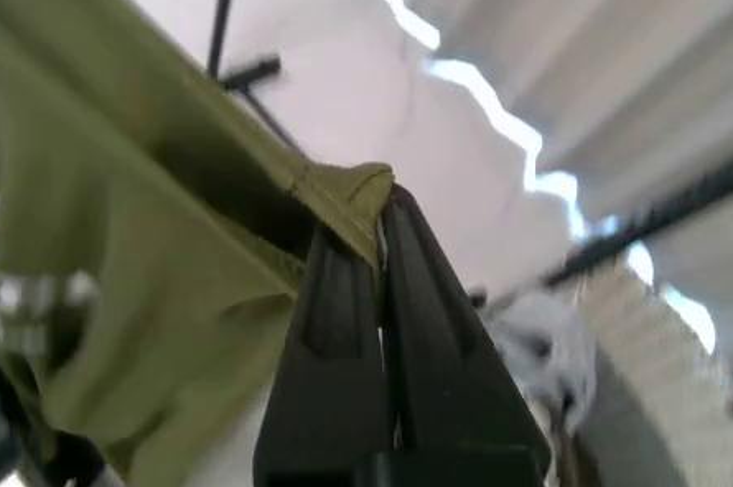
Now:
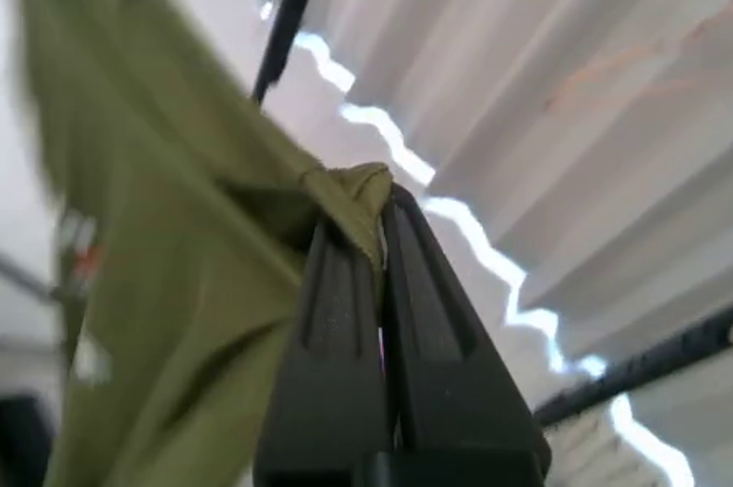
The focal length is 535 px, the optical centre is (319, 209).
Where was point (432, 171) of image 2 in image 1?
[439, 33]
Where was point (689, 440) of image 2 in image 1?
[715, 291]
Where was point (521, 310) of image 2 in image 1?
[539, 175]
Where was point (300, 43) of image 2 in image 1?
out of view
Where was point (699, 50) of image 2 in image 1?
out of view
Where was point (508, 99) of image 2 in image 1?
out of view
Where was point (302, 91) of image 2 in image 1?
out of view
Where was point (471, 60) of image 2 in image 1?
out of view
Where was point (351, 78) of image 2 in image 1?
out of view
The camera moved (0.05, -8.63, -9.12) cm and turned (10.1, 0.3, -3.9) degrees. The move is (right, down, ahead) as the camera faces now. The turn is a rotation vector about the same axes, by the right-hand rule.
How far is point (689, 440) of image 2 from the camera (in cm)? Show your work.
In image 1: (715, 291)
Lens distortion: too large to triangulate
Estimated depth ≈ 128.4 cm
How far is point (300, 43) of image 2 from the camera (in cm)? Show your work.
In image 1: out of view, so can't triangulate
Estimated depth ≈ 188.5 cm
